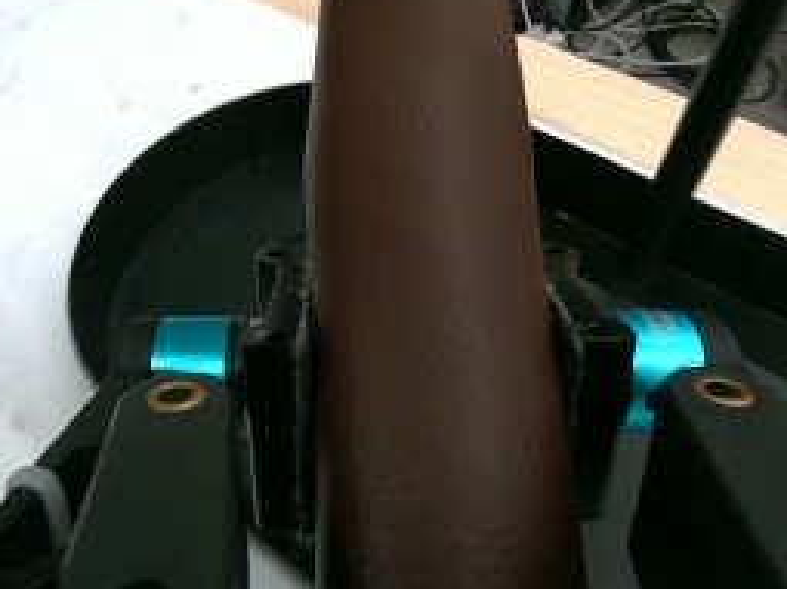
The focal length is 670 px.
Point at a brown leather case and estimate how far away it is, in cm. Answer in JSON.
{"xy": [452, 565], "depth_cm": 7.5}
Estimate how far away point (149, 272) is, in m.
0.232
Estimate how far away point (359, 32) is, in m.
0.100
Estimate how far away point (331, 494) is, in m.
0.083
